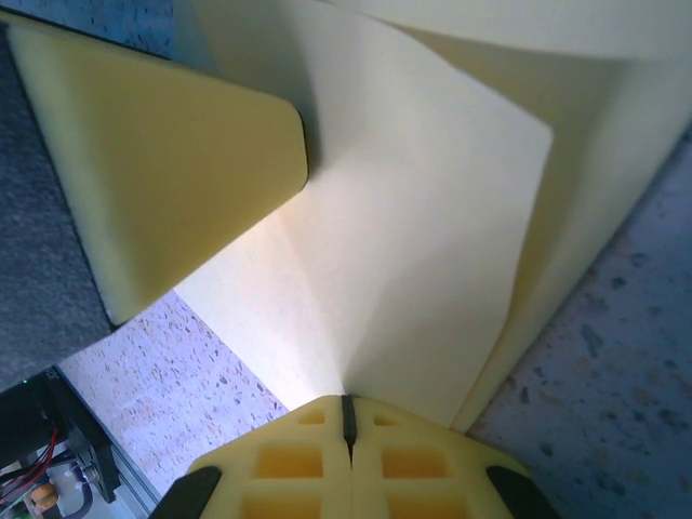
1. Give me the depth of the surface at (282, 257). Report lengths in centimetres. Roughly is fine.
9
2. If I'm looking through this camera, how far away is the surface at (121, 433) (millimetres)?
252
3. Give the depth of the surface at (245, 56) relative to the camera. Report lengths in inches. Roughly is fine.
3
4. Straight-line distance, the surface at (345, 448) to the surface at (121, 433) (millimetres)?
240
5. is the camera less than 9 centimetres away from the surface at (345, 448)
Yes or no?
Yes
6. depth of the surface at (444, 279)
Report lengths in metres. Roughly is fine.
0.07
